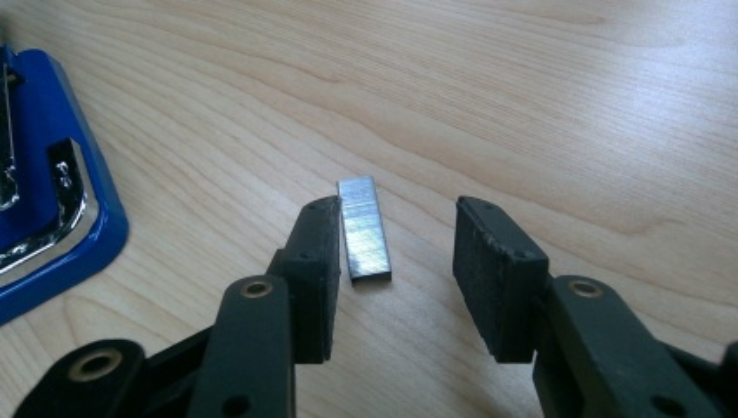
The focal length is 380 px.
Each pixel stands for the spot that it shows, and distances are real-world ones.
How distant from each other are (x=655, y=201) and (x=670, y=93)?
55mm

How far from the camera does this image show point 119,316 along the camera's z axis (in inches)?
4.68

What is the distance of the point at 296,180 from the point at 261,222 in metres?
0.020

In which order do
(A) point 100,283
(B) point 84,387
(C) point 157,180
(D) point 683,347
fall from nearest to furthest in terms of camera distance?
(B) point 84,387 → (D) point 683,347 → (A) point 100,283 → (C) point 157,180

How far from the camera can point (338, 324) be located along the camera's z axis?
11.1 cm

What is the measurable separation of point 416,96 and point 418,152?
3.0cm

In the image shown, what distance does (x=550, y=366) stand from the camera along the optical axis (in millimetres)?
67

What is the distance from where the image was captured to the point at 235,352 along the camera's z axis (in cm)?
5.5

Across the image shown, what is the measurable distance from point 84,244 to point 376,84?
12.4 centimetres

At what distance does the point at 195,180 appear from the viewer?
0.475ft

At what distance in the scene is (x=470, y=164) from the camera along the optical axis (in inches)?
5.43

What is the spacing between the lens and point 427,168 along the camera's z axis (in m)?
0.138

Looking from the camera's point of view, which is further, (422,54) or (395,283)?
(422,54)

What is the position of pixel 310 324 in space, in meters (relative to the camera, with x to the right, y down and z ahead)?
(-0.011, 0.023, 0.074)

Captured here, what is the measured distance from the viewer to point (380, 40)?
0.588 ft

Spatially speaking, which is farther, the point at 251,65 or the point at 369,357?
the point at 251,65

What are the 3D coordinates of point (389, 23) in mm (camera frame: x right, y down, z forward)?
(11, -92, 186)

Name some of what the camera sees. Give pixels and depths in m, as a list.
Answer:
- staple strip (364, 229): 0.120 m
